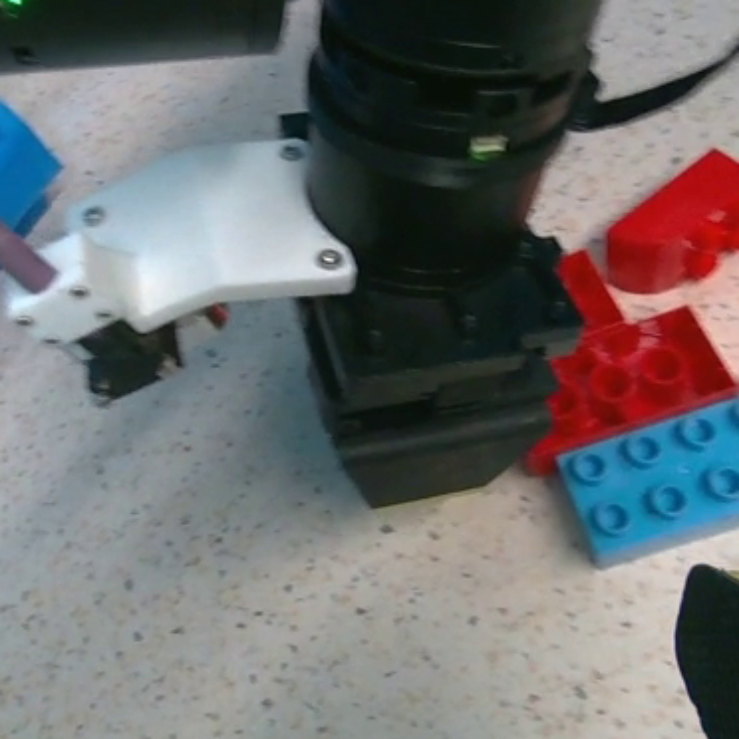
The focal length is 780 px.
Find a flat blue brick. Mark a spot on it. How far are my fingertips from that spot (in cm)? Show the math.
Where the fingertips would meet: pixel (308, 610), depth ≈ 9.3 cm
Flat blue brick: pixel (686, 477), depth ≈ 21.9 cm
Ahead = object depth − fingertip depth = 21.9 − 9.3 = 12.6 cm
Right of the fingertips ≈ 10.9 cm
Down from the fingertips ≈ 0.9 cm
Straight-line distance = √(ahead² + right² + down²) = √(12.6² + 10.9² + 0.9²) = 16.7 cm
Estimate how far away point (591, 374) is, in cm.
24.0
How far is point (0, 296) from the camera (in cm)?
37.8
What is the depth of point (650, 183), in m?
0.292
